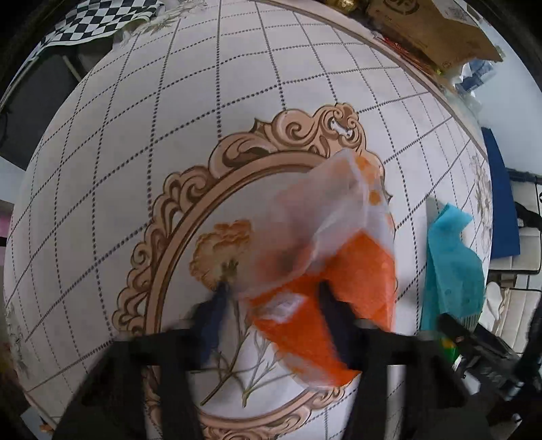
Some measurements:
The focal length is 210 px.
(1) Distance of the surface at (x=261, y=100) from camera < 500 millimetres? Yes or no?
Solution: Yes.
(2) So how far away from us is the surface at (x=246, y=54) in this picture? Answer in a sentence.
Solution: It's about 207 millimetres away.
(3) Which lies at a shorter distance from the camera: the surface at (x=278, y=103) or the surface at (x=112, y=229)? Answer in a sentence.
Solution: The surface at (x=112, y=229) is the nearer one.
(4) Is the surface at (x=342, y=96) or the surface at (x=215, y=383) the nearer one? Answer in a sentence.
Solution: It's the surface at (x=215, y=383).
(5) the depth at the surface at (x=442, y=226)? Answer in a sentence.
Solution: It's about 228 millimetres away.
